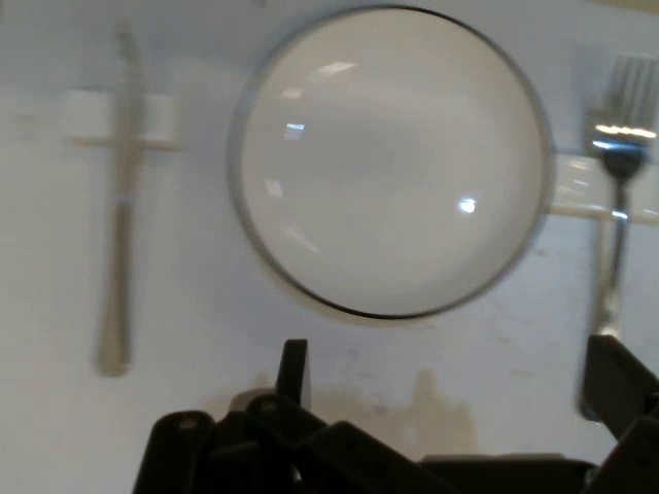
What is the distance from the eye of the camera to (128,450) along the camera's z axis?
391 millimetres

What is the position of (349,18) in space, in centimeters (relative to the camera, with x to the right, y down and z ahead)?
(1.1, -13.6, 37.2)

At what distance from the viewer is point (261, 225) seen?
378 millimetres

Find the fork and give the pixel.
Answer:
(618, 174)

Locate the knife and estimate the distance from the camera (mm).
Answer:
[124, 196], 409 mm

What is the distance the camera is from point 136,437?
391 millimetres

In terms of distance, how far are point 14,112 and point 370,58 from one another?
241mm

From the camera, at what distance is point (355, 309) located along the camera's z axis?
1.219 feet

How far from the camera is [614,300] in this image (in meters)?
0.368

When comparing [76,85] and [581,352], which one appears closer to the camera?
[581,352]

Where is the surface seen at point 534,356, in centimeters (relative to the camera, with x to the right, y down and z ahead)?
(12.0, 6.5, 36.9)

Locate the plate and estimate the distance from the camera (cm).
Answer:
[389, 164], 38.9 cm

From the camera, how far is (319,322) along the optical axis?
386mm

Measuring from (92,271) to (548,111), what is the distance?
1.001 feet

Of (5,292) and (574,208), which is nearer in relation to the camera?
(574,208)

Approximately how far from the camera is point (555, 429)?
1.190 ft

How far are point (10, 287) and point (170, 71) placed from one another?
0.177m

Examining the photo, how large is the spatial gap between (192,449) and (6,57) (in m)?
0.407

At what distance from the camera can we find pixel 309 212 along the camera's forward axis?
1.270 feet
